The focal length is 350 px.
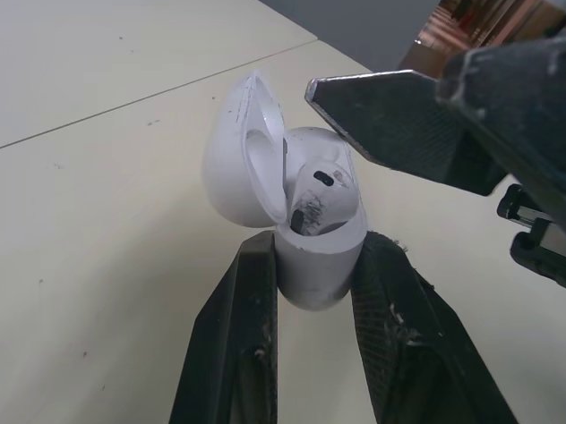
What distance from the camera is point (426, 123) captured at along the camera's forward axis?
0.255 ft

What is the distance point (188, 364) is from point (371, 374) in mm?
38

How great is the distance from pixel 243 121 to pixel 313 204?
0.072 feet

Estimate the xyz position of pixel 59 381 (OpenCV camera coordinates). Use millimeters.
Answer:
(-76, 58, 119)

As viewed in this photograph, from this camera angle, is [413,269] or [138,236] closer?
[413,269]

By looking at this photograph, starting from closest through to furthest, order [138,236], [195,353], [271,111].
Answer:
[195,353] → [271,111] → [138,236]

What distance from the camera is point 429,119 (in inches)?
3.03

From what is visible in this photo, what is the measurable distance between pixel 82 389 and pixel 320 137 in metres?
0.115

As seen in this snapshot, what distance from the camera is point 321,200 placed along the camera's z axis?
73 mm

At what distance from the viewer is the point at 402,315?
0.063m

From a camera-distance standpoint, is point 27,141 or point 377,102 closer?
point 377,102

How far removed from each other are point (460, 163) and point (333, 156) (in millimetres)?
29

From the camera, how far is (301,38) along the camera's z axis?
642 millimetres

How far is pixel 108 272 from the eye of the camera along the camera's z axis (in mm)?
154

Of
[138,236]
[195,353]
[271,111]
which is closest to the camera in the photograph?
[195,353]

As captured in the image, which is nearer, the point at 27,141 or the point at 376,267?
the point at 376,267

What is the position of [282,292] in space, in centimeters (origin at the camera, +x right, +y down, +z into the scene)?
(0.0, 1.9, 8.5)

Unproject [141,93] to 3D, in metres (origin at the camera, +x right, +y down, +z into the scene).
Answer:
(-0.109, -0.092, 0.272)

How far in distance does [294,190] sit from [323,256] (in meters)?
0.016

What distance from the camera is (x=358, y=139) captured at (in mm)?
90

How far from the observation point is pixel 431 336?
60 mm

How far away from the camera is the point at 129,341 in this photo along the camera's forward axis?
0.443 ft
